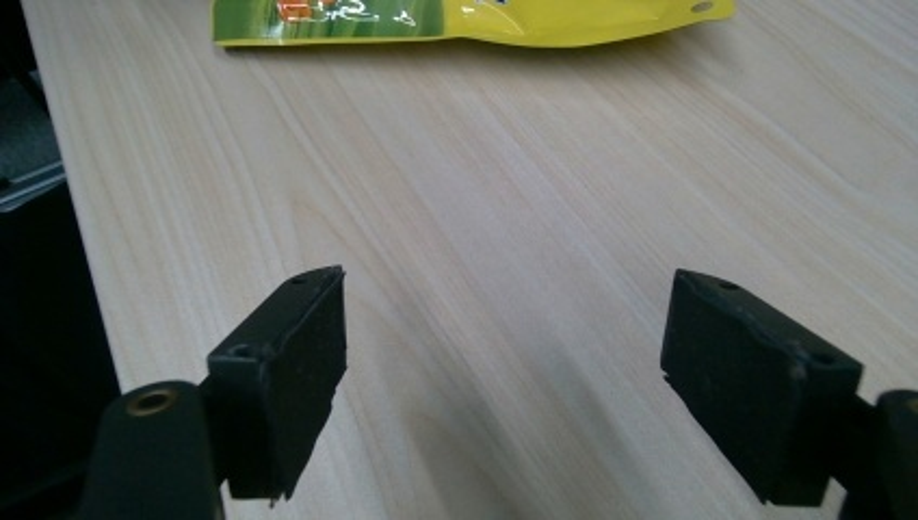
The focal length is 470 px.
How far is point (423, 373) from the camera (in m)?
0.134
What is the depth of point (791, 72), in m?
0.178
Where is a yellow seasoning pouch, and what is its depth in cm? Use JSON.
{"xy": [254, 22], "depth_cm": 18.9}
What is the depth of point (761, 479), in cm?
7.0
